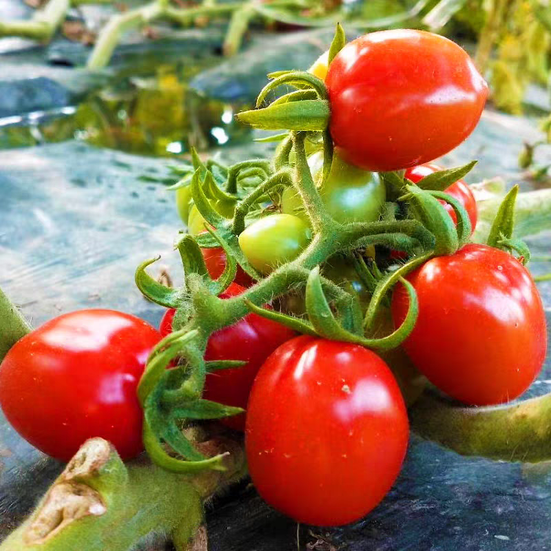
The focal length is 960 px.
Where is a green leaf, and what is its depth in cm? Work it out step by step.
Position in the image: (289, 116)
Edge pixels: (238, 118), (328, 113)
Size in the image = sqrt((328 - 238)^2 + (118 - 113)^2) = 90 px
Actual size ≈ 2.0 cm
Distance = focal length * actual size / size in the image = 960 * 2.0 / 90 = 21.3 cm
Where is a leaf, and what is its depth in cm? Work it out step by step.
Position in the image: (503, 219)
Edge pixels: (494, 246), (516, 185)
Size in the image = sqrt((516 - 494)^2 + (246 - 185)^2) = 65 px
Actual size ≈ 1.6 cm
Distance = focal length * actual size / size in the image = 960 * 1.6 / 65 = 23.6 cm
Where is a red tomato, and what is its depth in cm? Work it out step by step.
Position in the image: (325, 431)
Edge pixels: (322, 339), (326, 525)
Size in the image = sqrt((326 - 322)^2 + (525 - 339)^2) = 186 px
Actual size ≈ 3.9 cm
Distance = focal length * actual size / size in the image = 960 * 3.9 / 186 = 20.1 cm
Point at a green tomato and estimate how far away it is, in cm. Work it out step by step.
Position in the image: (341, 193)
Edge pixels: (285, 190), (386, 194)
Size in the image = sqrt((386 - 285)^2 + (194 - 190)^2) = 101 px
Actual size ≈ 2.4 cm
Distance = focal length * actual size / size in the image = 960 * 2.4 / 101 = 22.8 cm
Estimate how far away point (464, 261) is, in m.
0.22
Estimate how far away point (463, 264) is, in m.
0.22
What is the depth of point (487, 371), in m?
0.21
